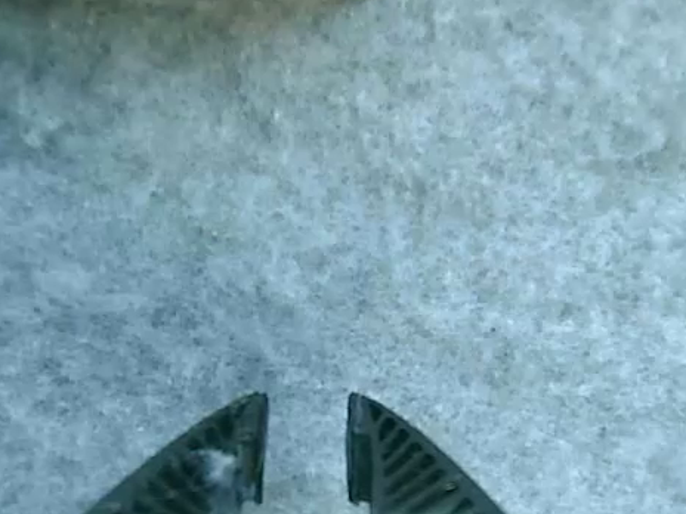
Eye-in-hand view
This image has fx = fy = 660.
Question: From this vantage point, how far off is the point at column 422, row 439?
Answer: 11.0 cm

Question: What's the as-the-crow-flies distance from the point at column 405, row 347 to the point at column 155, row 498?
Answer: 6.0 cm

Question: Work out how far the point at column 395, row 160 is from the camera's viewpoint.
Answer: 13.9 cm

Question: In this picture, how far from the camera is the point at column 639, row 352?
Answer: 13.9 cm

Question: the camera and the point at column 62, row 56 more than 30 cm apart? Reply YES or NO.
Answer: NO

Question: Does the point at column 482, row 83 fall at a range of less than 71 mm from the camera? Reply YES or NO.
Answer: NO

